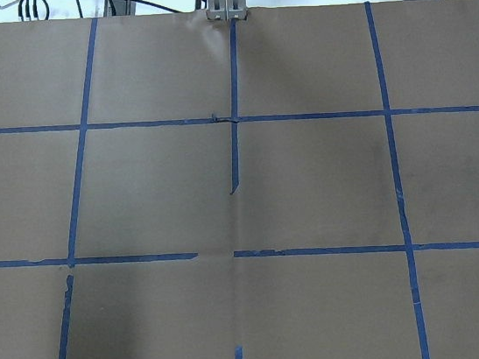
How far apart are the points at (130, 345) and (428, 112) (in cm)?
58.4
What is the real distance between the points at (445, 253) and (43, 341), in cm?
57.7
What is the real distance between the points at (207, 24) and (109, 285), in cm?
50.4
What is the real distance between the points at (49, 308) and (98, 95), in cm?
37.5
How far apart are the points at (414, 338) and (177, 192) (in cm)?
40.5
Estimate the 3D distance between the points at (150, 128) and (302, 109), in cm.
24.7
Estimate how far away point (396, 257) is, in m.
0.87
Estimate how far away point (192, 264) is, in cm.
88.0
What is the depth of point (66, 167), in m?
0.96
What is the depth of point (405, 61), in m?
1.01
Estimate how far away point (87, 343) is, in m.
0.84
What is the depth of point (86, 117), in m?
1.00
